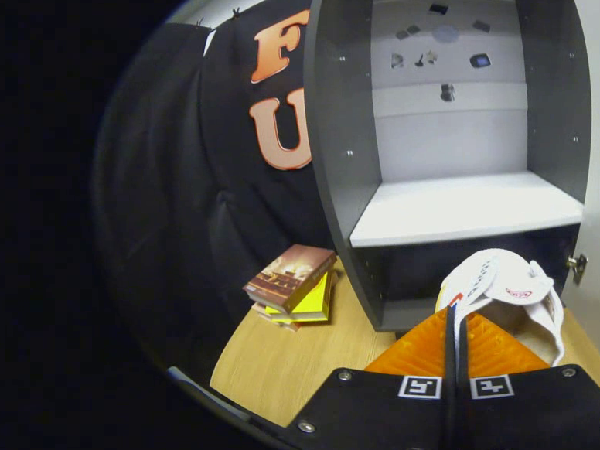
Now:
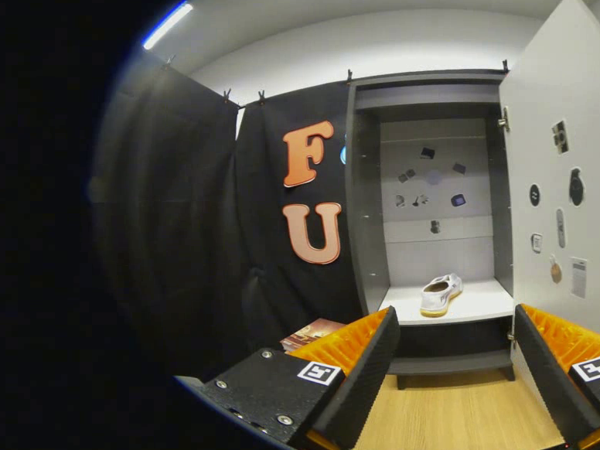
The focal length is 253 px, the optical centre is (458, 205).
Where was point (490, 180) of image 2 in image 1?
[523, 42]
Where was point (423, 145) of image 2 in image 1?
[431, 2]
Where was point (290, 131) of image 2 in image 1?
[263, 29]
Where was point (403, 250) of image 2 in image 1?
[402, 126]
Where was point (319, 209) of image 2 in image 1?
[291, 98]
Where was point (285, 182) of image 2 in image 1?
[253, 79]
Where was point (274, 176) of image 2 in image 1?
[240, 76]
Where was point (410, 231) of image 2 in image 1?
[412, 99]
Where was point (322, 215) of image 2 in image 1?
[295, 104]
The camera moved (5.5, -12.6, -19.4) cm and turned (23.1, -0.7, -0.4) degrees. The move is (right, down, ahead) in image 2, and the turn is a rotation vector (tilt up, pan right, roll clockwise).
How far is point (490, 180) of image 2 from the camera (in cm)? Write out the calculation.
Match in image 1: (523, 42)
Lens distortion: too large to triangulate
Depth by eye ≈ 77.1 cm
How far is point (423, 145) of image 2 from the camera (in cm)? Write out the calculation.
Match in image 1: (431, 2)
Lens distortion: too large to triangulate
Depth by eye ≈ 76.5 cm
